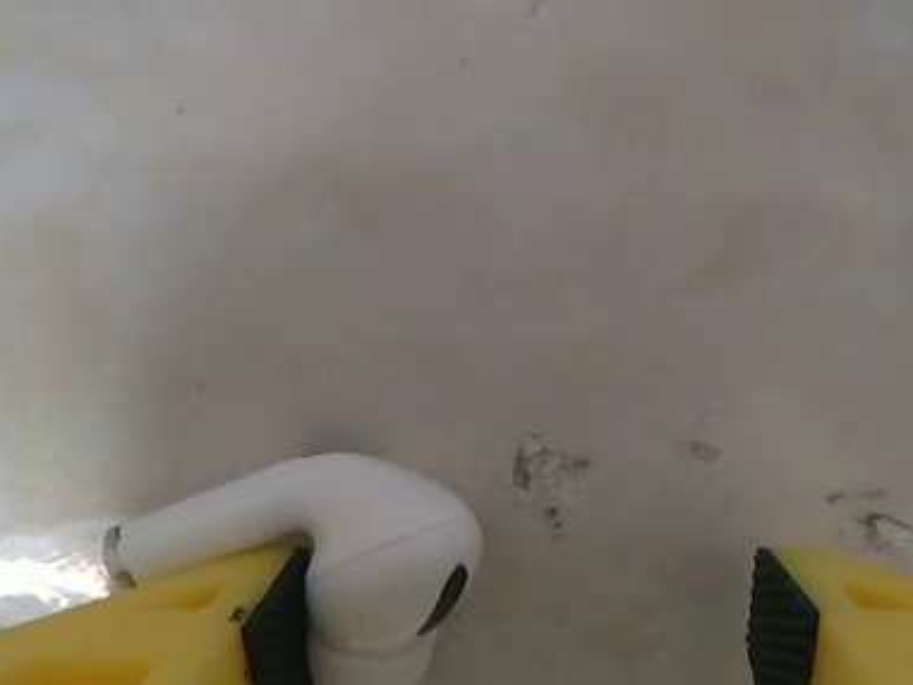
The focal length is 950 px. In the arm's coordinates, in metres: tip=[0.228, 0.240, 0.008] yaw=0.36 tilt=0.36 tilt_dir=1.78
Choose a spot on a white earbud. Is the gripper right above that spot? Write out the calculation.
White earbud: at (396, 540)
Where the gripper would land: (537, 586)
Error right in the image ≈ -0.014 m
Error up in the image ≈ 0.008 m
Image right, in the arm's axes = (cos(yaw), sin(yaw)) = (cos(0.36), sin(0.36)) = (0.936, 0.352)
Image up, in the arm's axes = (-sin(yaw), cos(yaw)) = (-0.352, 0.936)
Move = error right × image right + error up × image up = -0.014 × (0.936, 0.352) + 0.008 × (-0.352, 0.936) = (-0.016, 0.003) m
New position = tip + move = (0.228, 0.240) + (-0.016, 0.003) = (0.212, 0.243) m
Distance to move = √((-0.016)² + 0.003²) = 0.016 m
Lined up (within 0.02 m)? 0.016 < 0.02, so yes
